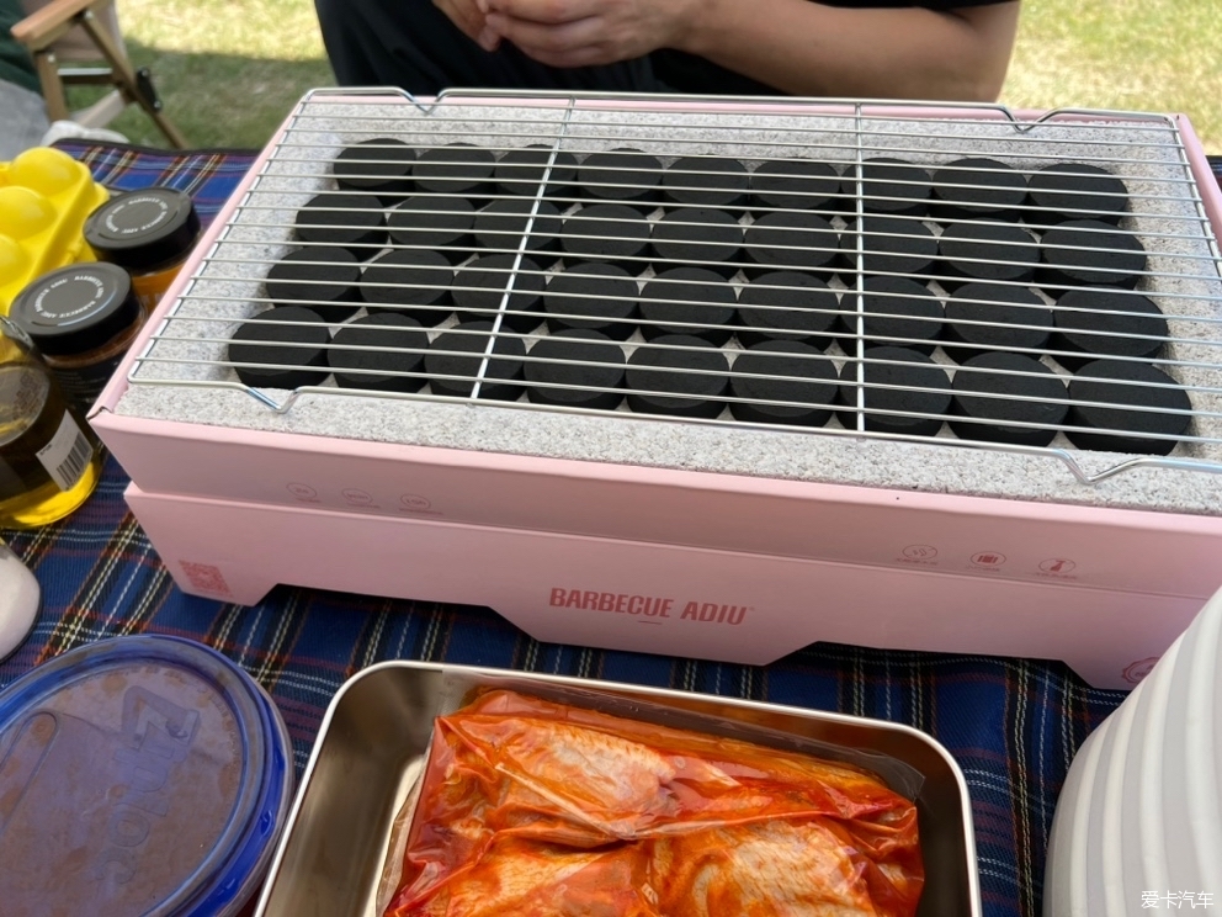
1. how far is it the jar label at x=67, y=454 to the jar with black lid at x=80, y=324
(Unit: inches)
Straight line: 2.8 inches.
2. In three-dimensional space, how far apart are the spot at pixel x=684, y=270 and the spot at pixel x=227, y=544? (Unit: inches)
It comes to 10.1 inches.
3. Given 10 inches, is the jar label at x=67, y=454 nearer the camera than that?
No.
4. So how far away from us is the spot at pixel x=754, y=15 in this picture? (Unit: inches)
About 28.2 inches.
5. Range to the jar with black lid at x=80, y=324? (Unit: inches)
Around 21.6 inches.
